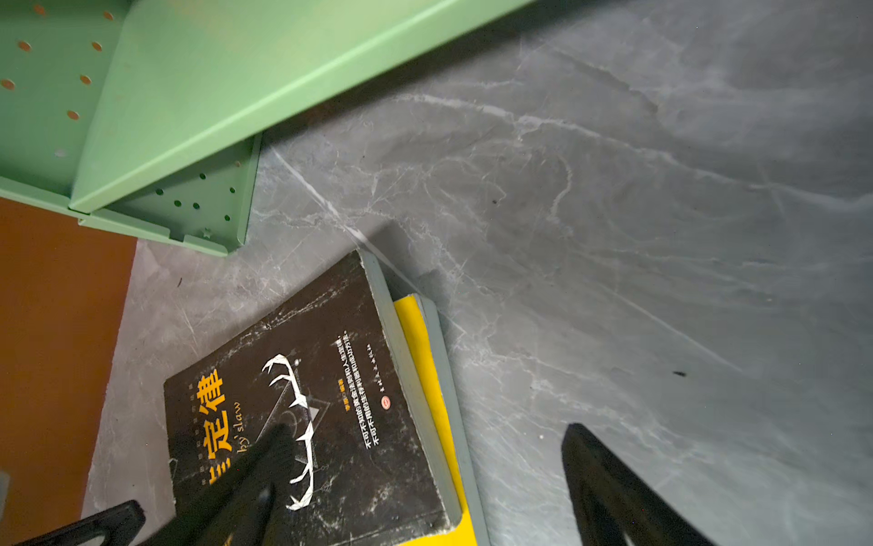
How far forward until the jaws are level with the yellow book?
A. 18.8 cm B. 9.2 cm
B. 9.2 cm
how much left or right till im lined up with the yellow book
left 0.4 cm
